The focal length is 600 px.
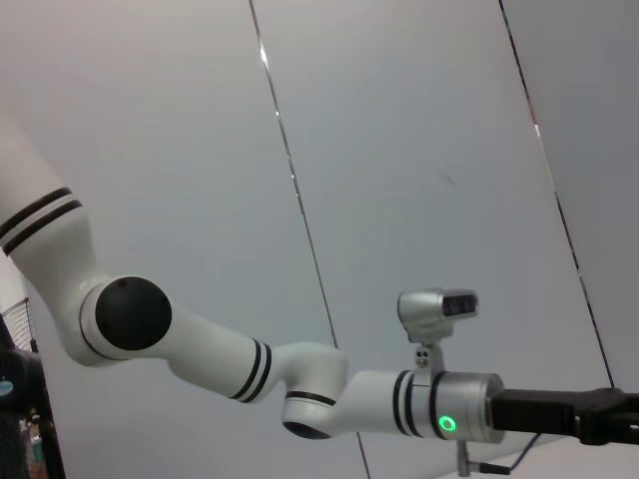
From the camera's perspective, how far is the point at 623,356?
3.022ft

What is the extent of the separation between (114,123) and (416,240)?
0.462 m

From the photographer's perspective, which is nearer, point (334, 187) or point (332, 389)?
point (332, 389)

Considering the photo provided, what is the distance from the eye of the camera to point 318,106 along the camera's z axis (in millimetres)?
893

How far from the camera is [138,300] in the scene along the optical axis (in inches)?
18.95

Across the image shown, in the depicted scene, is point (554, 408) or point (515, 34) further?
point (515, 34)

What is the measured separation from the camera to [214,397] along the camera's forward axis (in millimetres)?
835

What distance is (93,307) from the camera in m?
0.477

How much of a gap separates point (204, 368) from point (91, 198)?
40.1 cm

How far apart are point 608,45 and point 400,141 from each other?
0.301m

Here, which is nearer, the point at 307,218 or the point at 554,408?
the point at 554,408

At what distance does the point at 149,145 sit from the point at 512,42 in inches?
22.75

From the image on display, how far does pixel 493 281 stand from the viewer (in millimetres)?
927

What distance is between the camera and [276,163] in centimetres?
87.5

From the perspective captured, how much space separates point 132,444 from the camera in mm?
809

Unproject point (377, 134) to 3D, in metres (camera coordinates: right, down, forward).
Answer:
(0.078, -0.161, 0.909)

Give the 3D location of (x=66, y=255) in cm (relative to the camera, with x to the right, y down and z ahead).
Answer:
(-21.0, 1.2, 49.2)

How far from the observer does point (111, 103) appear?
32.82 inches

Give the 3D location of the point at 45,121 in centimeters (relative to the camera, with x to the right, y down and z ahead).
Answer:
(-37.5, -16.0, 81.5)

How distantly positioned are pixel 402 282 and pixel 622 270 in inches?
12.37

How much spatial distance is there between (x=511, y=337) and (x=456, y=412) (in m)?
0.458
